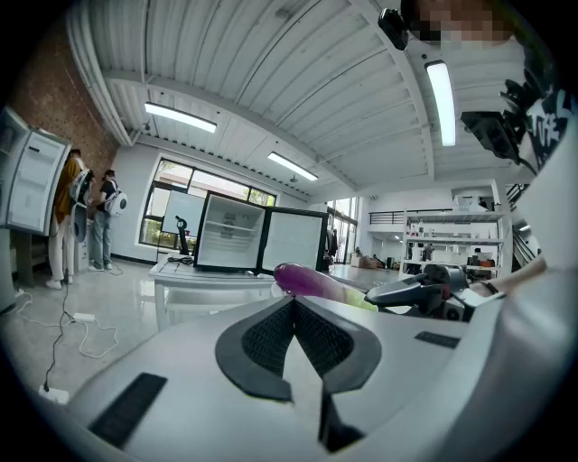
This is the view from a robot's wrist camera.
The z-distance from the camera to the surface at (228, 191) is 3.76 metres.
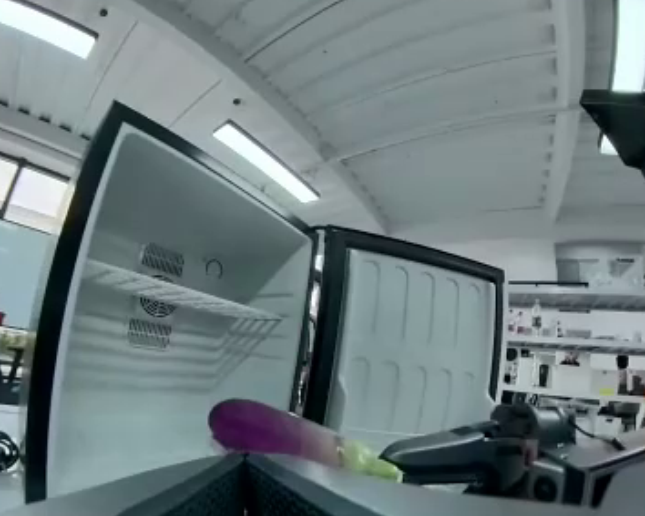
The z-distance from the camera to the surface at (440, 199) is 3.35 metres.
